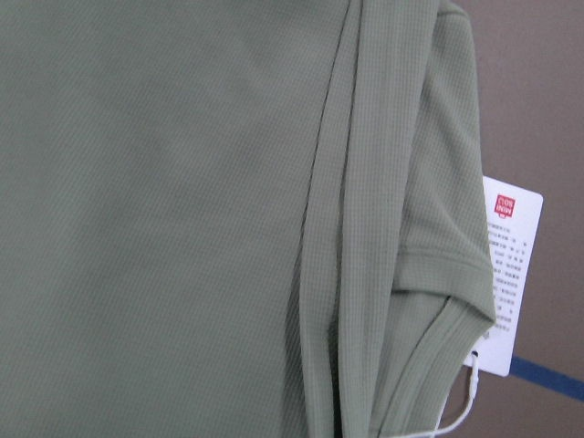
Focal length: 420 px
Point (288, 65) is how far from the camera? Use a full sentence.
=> Point (288, 65) lies at roughly 0.227 m from the camera.
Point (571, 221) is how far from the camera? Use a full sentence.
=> Point (571, 221) lies at roughly 0.236 m from the camera.
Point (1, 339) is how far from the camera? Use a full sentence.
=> Point (1, 339) lies at roughly 0.187 m from the camera.
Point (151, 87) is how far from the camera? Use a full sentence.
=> Point (151, 87) lies at roughly 0.215 m from the camera.
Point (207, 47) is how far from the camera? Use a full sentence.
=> Point (207, 47) lies at roughly 0.223 m from the camera.
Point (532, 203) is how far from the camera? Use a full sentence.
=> Point (532, 203) lies at roughly 0.234 m from the camera.
